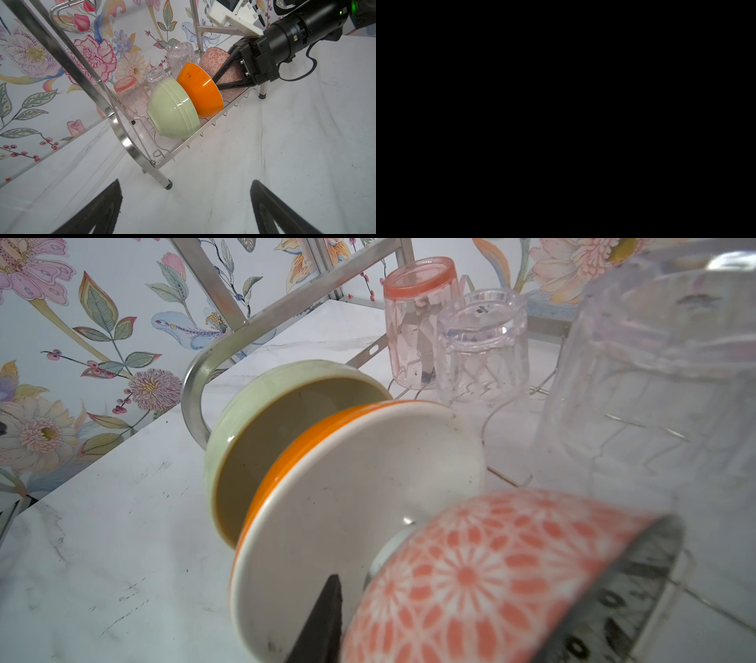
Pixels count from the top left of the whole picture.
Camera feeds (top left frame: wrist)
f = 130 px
Query: How far forward is the pink-patterned bowl at 215,59, measured from the fingertips along where the gripper points?
Result: 8 in
Query: Side of the green bowl at 173,109 with respect to the end effector: left or right?
Result: left
Query: On which side, left or right, of the fingers is the pink cup at 130,95?
Result: left
